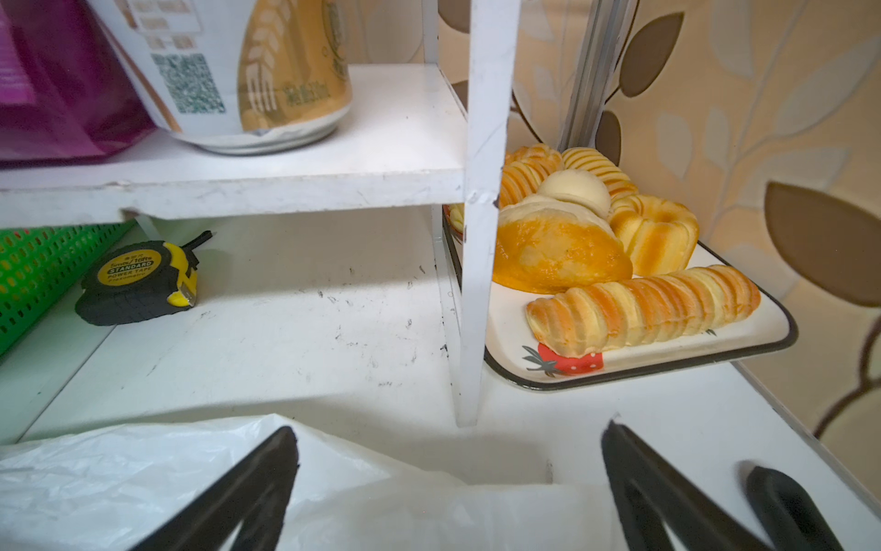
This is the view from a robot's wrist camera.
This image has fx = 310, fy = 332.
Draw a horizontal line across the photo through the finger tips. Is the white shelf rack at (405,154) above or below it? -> Above
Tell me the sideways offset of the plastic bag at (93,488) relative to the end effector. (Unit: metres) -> Left by 0.199 m
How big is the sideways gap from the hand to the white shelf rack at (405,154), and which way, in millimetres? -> Left by 14 mm
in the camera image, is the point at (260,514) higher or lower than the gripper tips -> Lower
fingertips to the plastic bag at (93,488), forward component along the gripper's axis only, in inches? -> 1.7 in
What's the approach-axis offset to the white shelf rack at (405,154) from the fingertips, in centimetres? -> 5.0 cm
